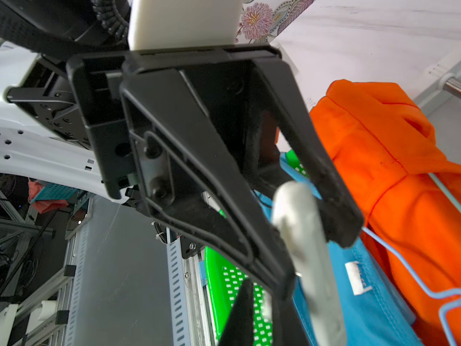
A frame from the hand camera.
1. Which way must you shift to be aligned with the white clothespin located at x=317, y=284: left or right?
right
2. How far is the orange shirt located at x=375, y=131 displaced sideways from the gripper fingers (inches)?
right 4.3
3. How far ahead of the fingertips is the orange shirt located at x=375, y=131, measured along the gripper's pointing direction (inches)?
6.2
